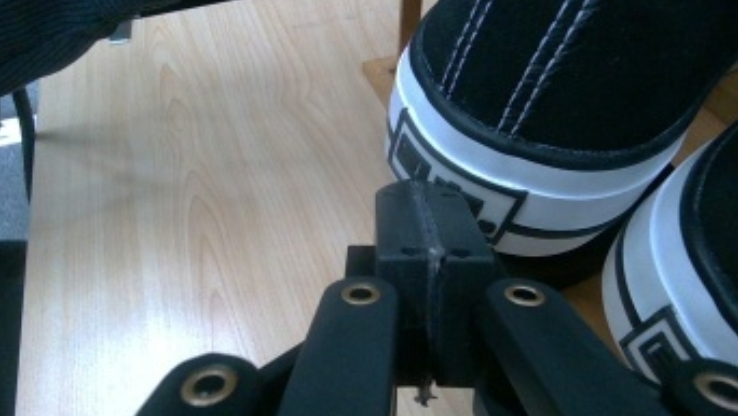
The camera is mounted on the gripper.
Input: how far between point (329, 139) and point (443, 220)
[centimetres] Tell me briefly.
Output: 32.8 centimetres
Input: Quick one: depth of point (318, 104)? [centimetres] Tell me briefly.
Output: 44.3 centimetres or so.
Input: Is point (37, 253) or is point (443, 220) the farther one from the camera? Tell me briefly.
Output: The farther one is point (37, 253).
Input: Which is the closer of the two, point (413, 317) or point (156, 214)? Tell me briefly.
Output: Looks like point (413, 317).
